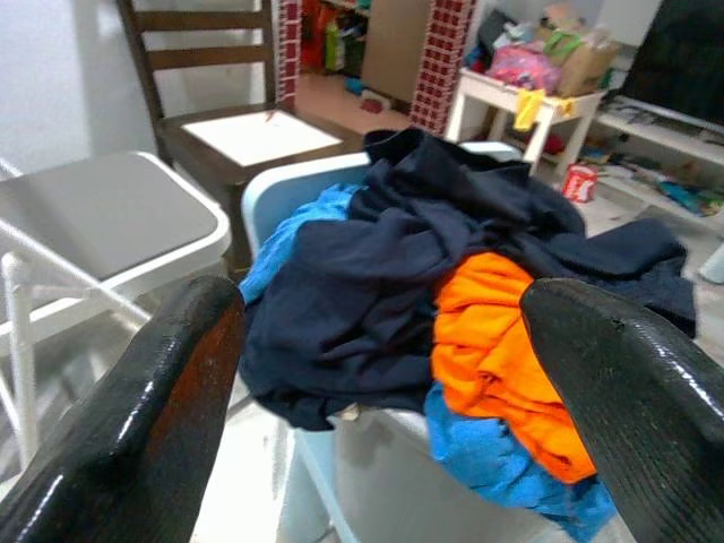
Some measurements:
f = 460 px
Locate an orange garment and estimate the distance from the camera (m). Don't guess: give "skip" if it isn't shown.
(x=498, y=352), 0.295 meters
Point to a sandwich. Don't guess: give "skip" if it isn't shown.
skip
